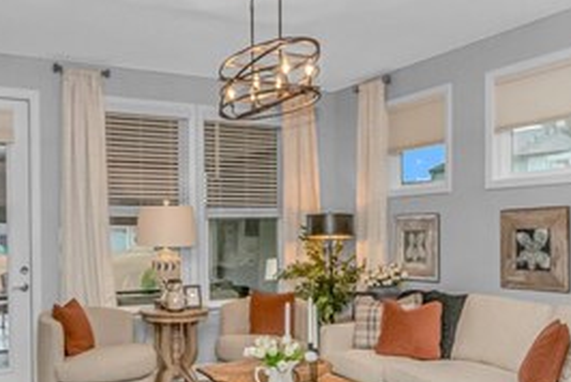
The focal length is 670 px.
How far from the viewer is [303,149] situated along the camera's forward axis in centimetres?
660

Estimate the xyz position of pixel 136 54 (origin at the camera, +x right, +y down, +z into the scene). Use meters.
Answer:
(-1.21, -1.08, 5.43)

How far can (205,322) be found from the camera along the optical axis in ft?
19.7

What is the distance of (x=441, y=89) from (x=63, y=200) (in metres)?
3.22

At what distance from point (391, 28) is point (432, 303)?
2.00 meters

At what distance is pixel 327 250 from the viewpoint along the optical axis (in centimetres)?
617

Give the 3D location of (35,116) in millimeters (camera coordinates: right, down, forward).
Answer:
(-2055, -593, 5443)

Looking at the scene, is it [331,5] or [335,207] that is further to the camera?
[335,207]

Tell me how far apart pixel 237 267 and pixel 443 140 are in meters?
2.26

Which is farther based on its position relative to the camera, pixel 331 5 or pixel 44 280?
pixel 44 280

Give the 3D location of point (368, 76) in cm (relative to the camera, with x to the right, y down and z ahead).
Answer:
(75, -104, 634)

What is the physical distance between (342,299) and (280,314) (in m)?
0.57

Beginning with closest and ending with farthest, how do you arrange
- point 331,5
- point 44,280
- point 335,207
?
point 331,5 < point 44,280 < point 335,207

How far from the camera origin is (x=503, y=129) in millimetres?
5018

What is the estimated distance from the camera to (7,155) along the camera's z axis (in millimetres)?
5435

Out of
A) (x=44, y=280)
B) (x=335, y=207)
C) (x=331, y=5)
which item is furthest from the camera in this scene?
(x=335, y=207)

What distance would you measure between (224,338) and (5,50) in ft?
9.59

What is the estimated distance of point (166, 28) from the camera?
478 cm

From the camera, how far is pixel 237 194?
252 inches

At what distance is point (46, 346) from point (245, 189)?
8.25 ft

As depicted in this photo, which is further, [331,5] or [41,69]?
[41,69]

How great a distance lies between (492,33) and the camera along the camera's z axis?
16.8ft

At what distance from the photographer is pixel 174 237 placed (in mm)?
5350
